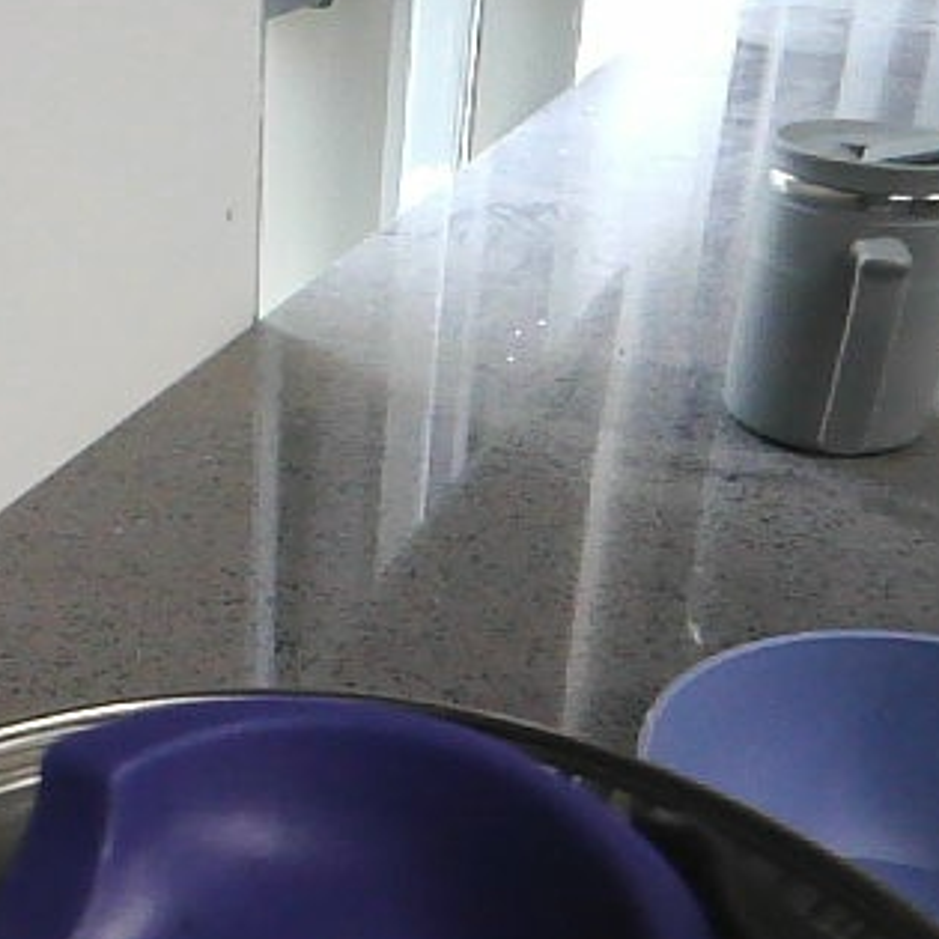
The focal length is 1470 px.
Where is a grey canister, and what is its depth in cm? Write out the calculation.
Position in the image: (868, 204)
Endpoints: (814, 448), (886, 122)
Apparent size = sqrt((886 - 814)^2 + (448 - 122)^2) = 334 px
Actual size ≈ 14.3 cm
Distance = focal length * actual size / apparent size = 1470 * 14.3 / 334 = 62.9 cm
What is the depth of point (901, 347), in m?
0.593
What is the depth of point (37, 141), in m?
0.528
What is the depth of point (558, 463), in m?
0.614
